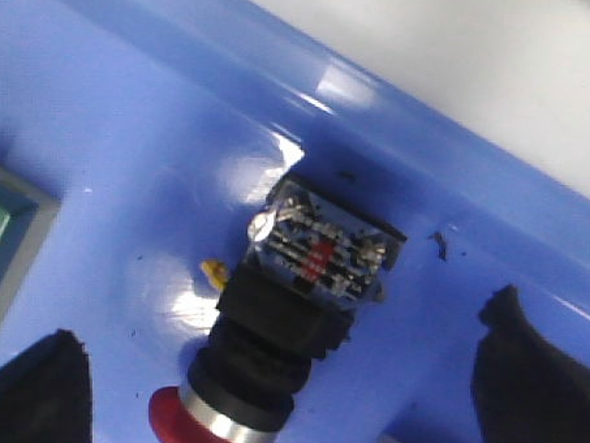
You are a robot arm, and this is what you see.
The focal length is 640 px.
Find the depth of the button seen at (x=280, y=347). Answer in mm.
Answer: 160mm
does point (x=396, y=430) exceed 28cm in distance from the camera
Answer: No
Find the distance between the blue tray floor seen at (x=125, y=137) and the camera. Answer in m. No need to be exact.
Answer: 0.18m
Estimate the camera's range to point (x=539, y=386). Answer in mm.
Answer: 91mm
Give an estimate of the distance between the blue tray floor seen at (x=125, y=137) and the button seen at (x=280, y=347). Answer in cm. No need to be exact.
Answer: 8cm
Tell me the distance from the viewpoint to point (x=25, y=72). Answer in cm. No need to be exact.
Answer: 18cm
